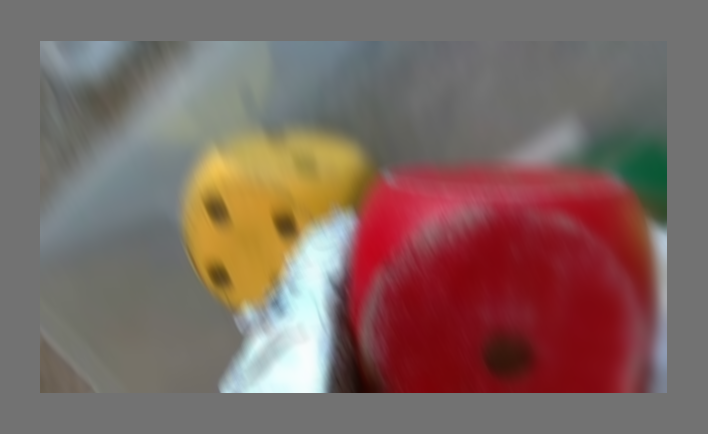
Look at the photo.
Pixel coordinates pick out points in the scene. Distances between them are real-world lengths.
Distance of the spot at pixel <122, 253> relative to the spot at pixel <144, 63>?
That's roughly 90 millimetres.
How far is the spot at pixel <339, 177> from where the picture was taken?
Somewhere near 185 millimetres.
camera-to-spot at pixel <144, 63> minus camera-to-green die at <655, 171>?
Around 65 millimetres deeper.
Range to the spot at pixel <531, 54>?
The spot at pixel <531, 54> sits about 196 millimetres away.
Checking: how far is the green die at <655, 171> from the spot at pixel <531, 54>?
Somewhere around 59 millimetres.
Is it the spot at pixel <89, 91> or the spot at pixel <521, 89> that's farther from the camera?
The spot at pixel <89, 91> lies farther out.
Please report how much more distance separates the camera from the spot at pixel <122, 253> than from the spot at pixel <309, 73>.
That's about 61 millimetres.
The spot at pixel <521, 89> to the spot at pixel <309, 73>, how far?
That's roughly 80 millimetres.
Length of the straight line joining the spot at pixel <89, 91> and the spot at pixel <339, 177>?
Approximately 143 millimetres.
